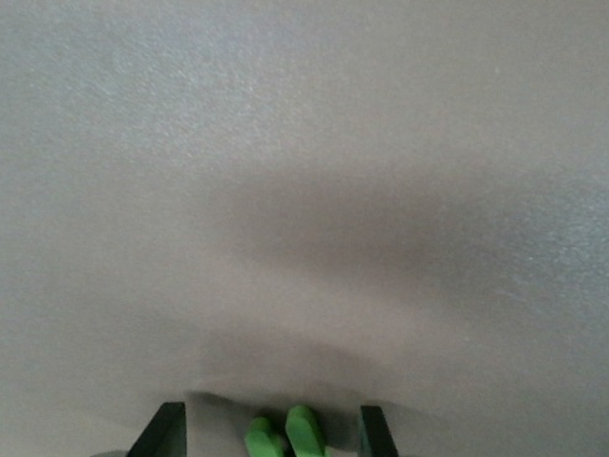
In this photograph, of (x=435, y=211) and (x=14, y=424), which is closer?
(x=435, y=211)

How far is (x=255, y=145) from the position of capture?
5.80 inches

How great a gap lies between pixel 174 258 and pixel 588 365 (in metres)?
0.135

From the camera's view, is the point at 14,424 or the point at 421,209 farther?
the point at 14,424

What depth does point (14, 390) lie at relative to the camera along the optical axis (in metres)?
0.164

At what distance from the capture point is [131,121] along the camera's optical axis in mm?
149

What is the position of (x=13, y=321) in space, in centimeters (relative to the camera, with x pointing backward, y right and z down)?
(-16.1, -10.0, 3.2)

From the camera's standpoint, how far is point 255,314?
0.154 meters

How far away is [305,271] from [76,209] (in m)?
0.076

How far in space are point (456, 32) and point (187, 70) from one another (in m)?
0.079

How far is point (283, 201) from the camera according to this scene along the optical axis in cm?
14.9

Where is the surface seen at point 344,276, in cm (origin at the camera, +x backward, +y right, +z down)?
(-15.0, 1.3, 1.5)

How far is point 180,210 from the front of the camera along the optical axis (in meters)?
0.152

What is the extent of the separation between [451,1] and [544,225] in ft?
0.229

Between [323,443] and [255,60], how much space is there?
4.82 inches

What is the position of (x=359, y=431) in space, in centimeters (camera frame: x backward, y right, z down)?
(-15.1, 1.8, 6.5)

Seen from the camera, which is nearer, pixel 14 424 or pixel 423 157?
pixel 423 157

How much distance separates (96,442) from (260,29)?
5.85 inches

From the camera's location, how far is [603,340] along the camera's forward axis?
0.146 meters

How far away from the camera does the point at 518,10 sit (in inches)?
5.40

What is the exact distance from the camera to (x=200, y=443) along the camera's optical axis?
16.2cm
